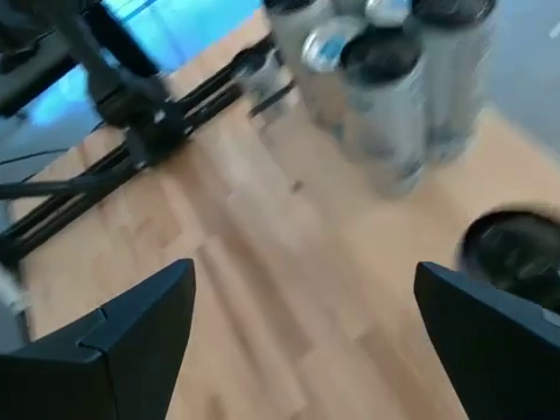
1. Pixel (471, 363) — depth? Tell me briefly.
Somewhere near 0.081 m.
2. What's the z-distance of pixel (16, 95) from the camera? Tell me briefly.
I'd estimate 0.899 m.
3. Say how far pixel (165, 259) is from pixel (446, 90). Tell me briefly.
Around 0.484 m, point to point.
